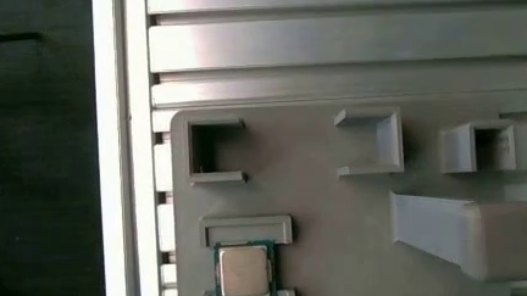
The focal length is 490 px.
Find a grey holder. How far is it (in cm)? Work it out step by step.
Position in the image: (493, 239)
Edges: (466, 273), (470, 202)
Span in pixels = √((470 - 466)² + (273 - 202)²) = 71 px
Physical span ≈ 2.8 cm
Depth = focal length · physical span / span in pixels = 490 · 2.8 / 71 = 19.3 cm
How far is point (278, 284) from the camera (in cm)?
31.5
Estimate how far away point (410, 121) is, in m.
0.321
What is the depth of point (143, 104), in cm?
32.5
